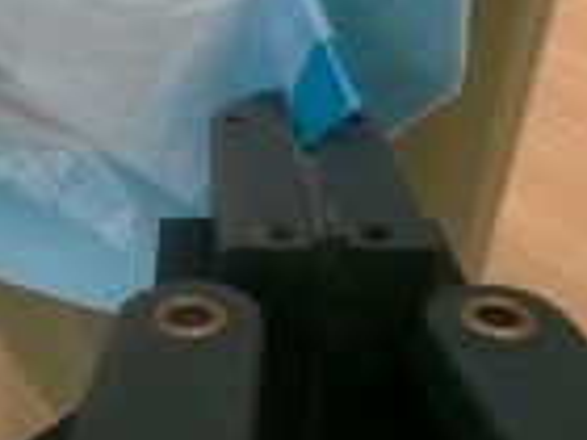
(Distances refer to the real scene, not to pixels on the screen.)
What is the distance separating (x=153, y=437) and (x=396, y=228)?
0.032 metres

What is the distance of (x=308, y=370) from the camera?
8.2 centimetres

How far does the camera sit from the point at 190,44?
121 millimetres

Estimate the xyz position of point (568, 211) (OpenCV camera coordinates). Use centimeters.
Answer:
(9.5, -0.4, 33.1)

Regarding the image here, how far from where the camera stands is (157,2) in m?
0.119

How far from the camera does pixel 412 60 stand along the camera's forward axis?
0.423 ft

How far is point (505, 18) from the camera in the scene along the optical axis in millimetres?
173

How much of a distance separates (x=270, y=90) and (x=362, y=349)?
45 mm

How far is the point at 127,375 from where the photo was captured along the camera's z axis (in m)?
0.063

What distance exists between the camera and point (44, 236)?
0.511 ft

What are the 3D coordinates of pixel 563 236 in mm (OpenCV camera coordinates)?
(91, 5, 324)

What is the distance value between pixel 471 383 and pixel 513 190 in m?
0.282

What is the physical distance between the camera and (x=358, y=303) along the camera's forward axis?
0.263 feet

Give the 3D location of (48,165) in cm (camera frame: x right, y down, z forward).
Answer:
(-4.1, -0.9, 14.9)

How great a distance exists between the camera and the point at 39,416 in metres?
0.288

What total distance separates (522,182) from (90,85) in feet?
0.785
